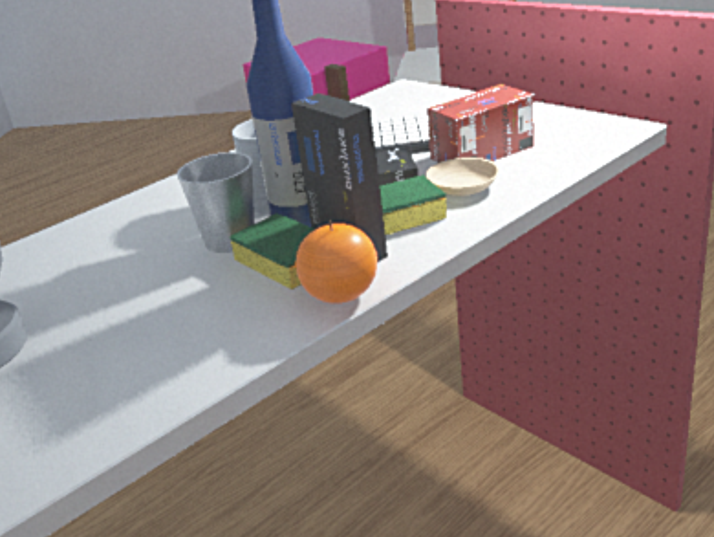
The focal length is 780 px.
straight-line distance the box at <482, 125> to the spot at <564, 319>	0.66 m.
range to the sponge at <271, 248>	0.86 m.
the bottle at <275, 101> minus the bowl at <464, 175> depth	-0.17 m.
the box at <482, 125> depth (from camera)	1.04 m.
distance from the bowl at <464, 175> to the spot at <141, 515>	1.13 m.
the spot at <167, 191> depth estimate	1.12 m.
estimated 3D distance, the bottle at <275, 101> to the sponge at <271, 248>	0.17 m.
